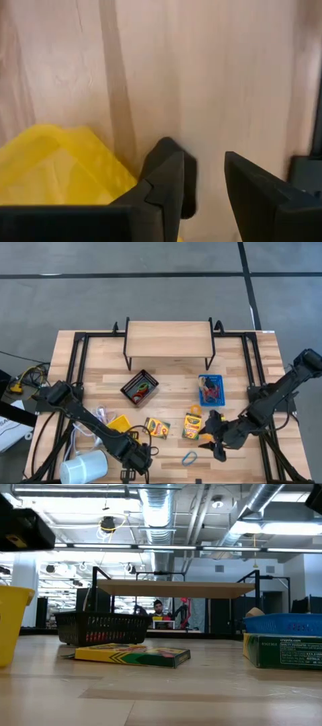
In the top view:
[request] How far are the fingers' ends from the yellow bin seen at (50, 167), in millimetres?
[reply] I estimate 101 millimetres.
